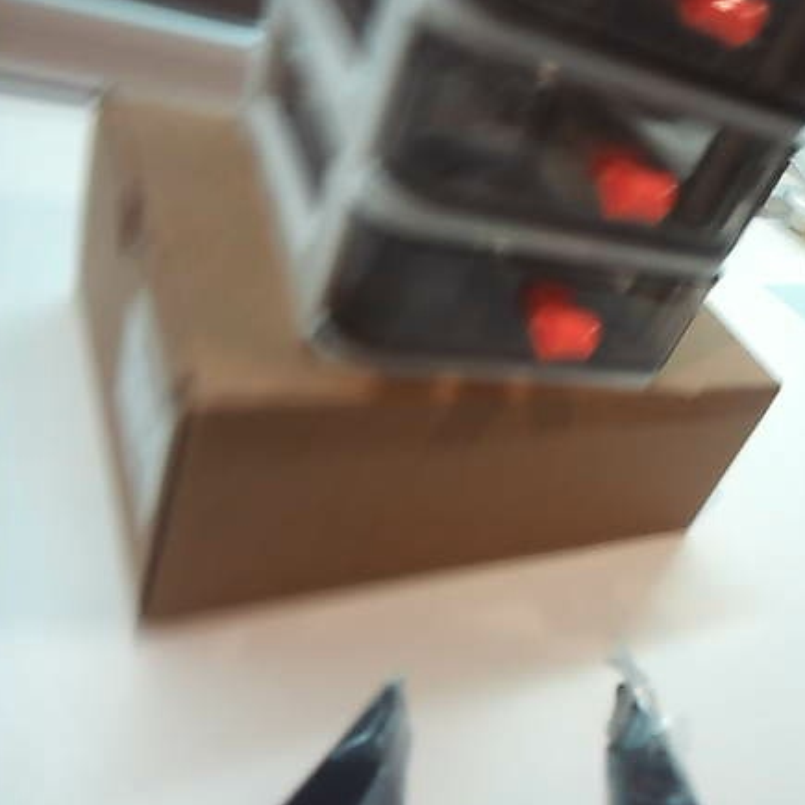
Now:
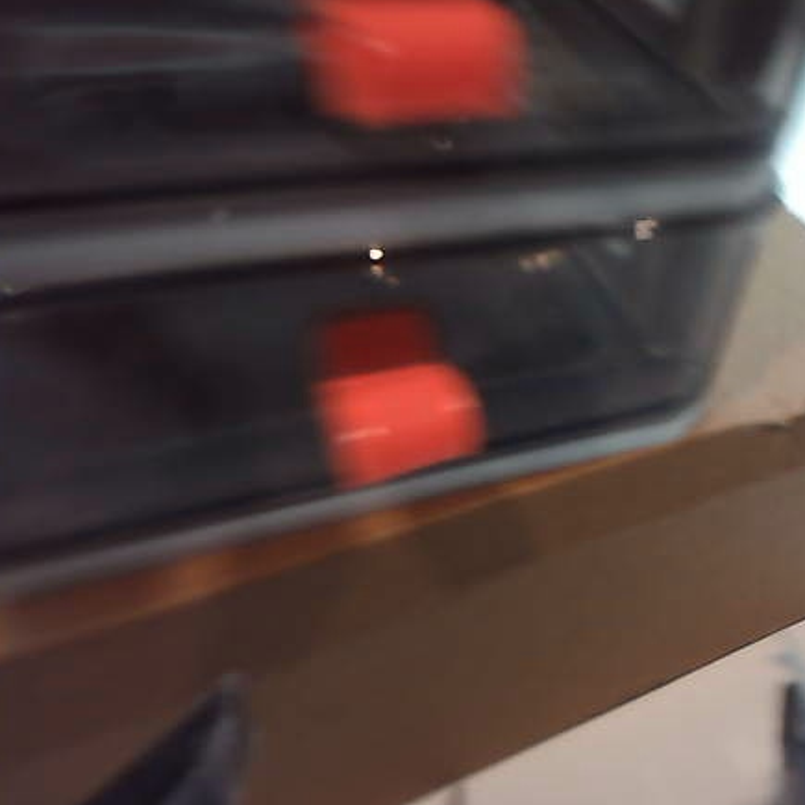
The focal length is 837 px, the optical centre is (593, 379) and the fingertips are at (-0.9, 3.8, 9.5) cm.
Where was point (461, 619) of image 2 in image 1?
[525, 457]
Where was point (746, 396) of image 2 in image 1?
[674, 379]
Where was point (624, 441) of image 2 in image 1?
[623, 382]
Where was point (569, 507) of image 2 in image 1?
[590, 410]
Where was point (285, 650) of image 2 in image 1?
[461, 444]
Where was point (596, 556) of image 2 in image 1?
[590, 443]
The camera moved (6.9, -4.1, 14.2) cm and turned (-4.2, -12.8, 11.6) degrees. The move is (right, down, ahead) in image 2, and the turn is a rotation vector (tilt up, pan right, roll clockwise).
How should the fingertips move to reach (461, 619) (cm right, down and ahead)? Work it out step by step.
In image 1: (525, 457)
Lens distortion: small
Corrected for the turn = (525, 457) rotated by (4.2, 12.8, -11.6) degrees = (723, 389)
Shift in x = 723 − 461 = 262 px
Pixels from centre = 723 − 593 = 130 px
Depth = (focal length × move right − pixels from centre × move ahead) ÷ shift = (837 × 6.9 − 130 × 14.2) ÷ 262 = (5775.3 − 1846) ÷ 262 = 3929.3 ÷ 262 = 15.0 cm
Right of the camera = (x − centre x) × depth ÷ focal length = (461 − 593) × 15.0 ÷ 837 = -2.4 cm
Down from the camera = (y − centre y) × depth ÷ focal length = (619 − 379) × 15.0 ÷ 837 = 4.3 cm
From the fingertips = (right, down, depth) − fingertips = (-2.4, 4.3, 15.0) − (-0.9, 3.8, 9.5) = (-1.5, 0.5, 5.5) cm
Would the fingertips close on that exact spot? no
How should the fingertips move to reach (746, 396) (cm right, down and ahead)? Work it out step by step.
In image 1: (674, 379)
Lens distortion: small
Corrected for the turn = (674, 379) rotated by (4.2, 12.8, -11.6) degrees = (861, 279)
Shift in y = 279 − 396 = -117 px
Pixels from centre = 279 − 379 = -100 px
Depth = (focal length × move down − pixels from centre × move ahead) ÷ shift = (837 × (-4.1) − (-100) × 14.2) ÷ (-117) = (-3431.7 − (-1420)) ÷ (-117) = -2011.7 ÷ (-117) = 17.2 cm
Right of the camera = (x − centre x) × depth ÷ focal length = (746 − 593) × 17.2 ÷ 837 = 3.1 cm
Down from the camera = (y − centre y) × depth ÷ focal length = (396 − 379) × 17.2 ÷ 837 = 0.3 cm
From the fingertips = (right, down, depth) − fingertips = (3.1, 0.3, 17.2) − (-0.9, 3.8, 9.5) = (4.0, -3.5, 7.7) cm
Would the fingertips close on that exact spot? no
